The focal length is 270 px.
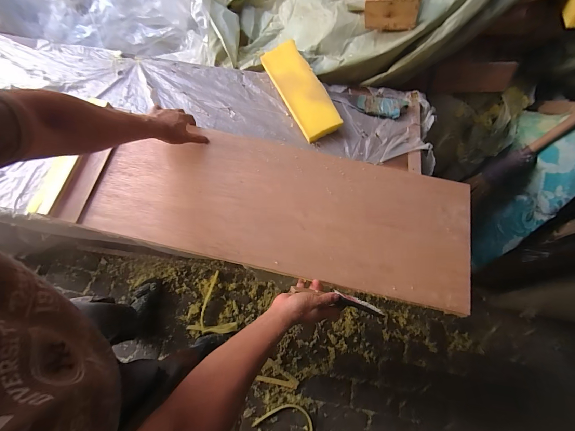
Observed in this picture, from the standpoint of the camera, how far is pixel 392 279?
1.787ft

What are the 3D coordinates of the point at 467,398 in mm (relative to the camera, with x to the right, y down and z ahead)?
(781, 794, 1152)

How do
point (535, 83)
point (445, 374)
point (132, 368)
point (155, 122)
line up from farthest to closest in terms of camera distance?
1. point (445, 374)
2. point (535, 83)
3. point (132, 368)
4. point (155, 122)

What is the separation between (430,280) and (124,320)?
1.233m

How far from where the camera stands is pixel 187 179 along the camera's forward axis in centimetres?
60.0

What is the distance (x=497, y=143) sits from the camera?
821mm

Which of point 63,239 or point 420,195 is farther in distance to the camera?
point 63,239

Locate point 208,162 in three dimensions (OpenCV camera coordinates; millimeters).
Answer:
(-183, -123, 616)

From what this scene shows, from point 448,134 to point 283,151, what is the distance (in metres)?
0.550

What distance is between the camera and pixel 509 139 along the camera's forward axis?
0.803m

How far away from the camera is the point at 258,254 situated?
55.7 centimetres

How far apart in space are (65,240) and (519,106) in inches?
65.69

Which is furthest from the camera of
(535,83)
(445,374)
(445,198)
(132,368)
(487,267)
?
(445,374)

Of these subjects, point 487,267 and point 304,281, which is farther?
point 487,267

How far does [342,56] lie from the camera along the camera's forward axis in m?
0.696

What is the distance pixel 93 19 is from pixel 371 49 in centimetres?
92.9

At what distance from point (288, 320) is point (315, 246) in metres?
0.171

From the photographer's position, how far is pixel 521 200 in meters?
0.833

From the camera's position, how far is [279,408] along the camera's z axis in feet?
3.620

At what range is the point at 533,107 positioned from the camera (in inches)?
31.36

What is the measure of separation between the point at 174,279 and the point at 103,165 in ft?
2.557

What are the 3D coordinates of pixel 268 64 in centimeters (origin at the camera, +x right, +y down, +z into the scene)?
(-5.1, -40.9, 71.8)

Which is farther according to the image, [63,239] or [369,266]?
[63,239]
